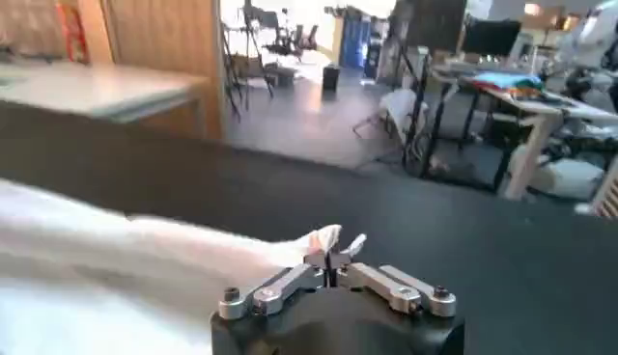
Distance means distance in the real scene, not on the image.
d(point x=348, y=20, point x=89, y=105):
21.2 feet
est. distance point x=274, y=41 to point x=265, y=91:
5.8 feet
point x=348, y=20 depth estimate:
20.7 feet
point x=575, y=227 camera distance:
1.5 feet
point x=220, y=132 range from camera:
3.8 feet
